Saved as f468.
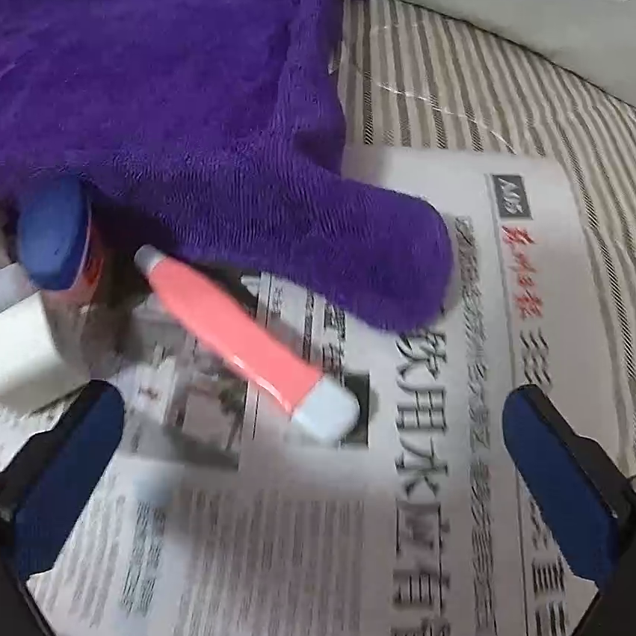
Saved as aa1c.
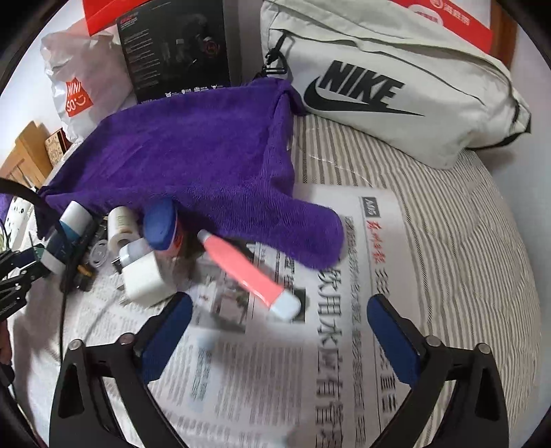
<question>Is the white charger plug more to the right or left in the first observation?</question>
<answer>left</answer>
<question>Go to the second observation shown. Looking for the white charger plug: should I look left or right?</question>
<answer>left</answer>
